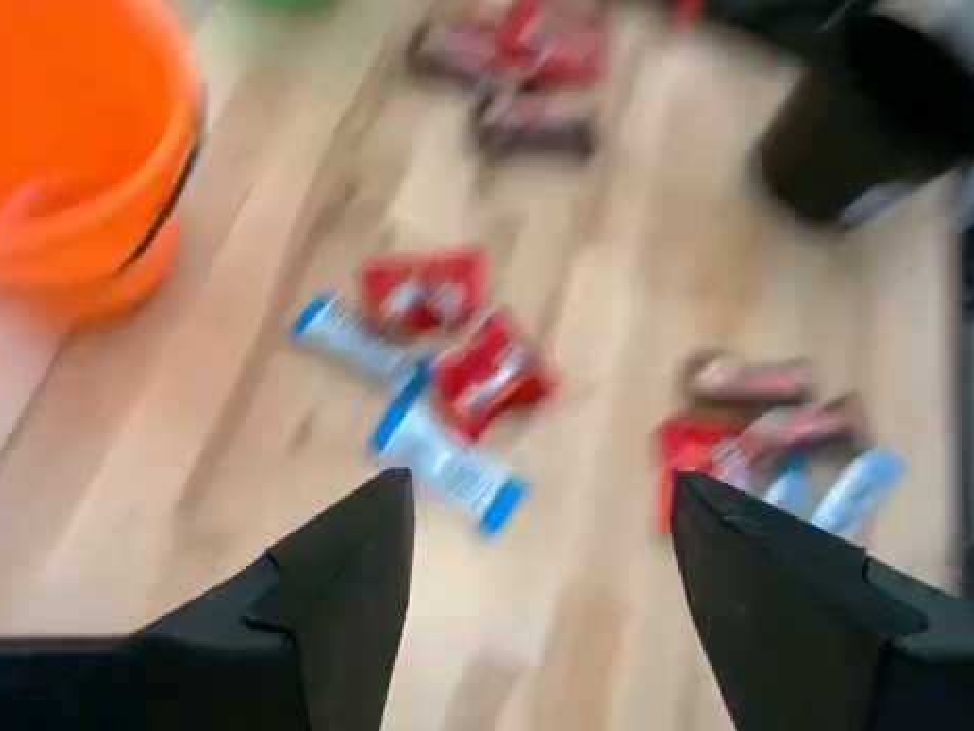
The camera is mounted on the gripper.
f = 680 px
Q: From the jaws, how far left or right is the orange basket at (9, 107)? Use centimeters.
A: Probably 27.0 cm left.
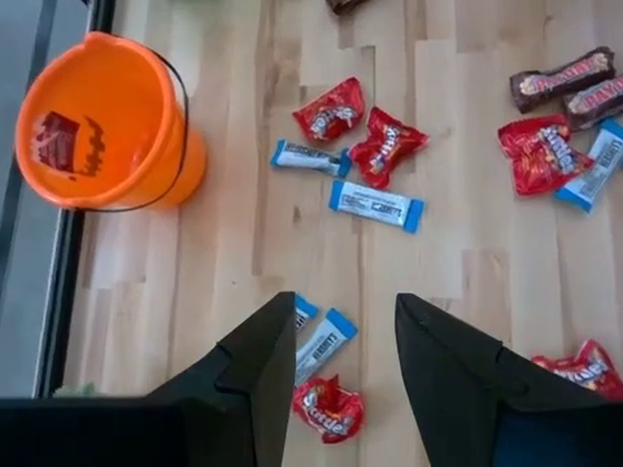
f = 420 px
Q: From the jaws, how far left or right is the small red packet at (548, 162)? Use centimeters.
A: Probably 21.5 cm right.
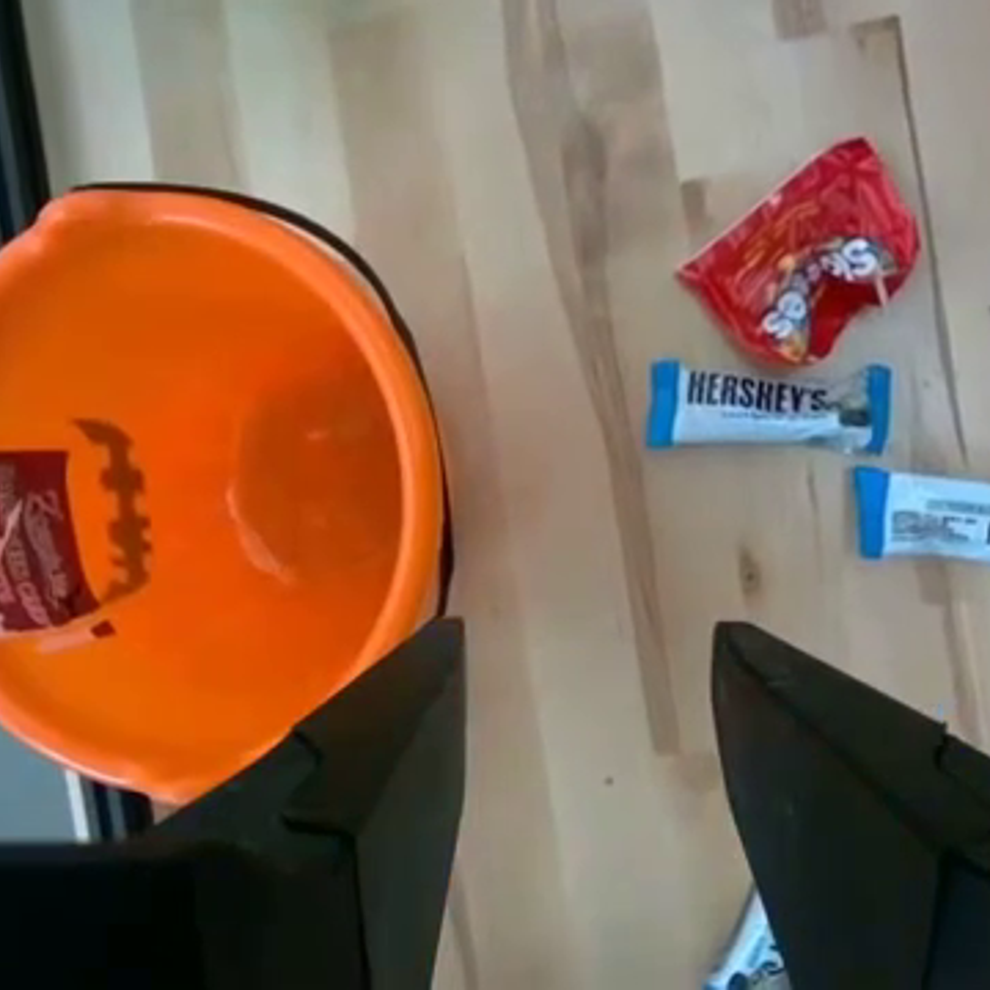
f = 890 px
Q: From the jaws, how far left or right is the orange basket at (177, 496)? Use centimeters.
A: Probably 14.5 cm left.
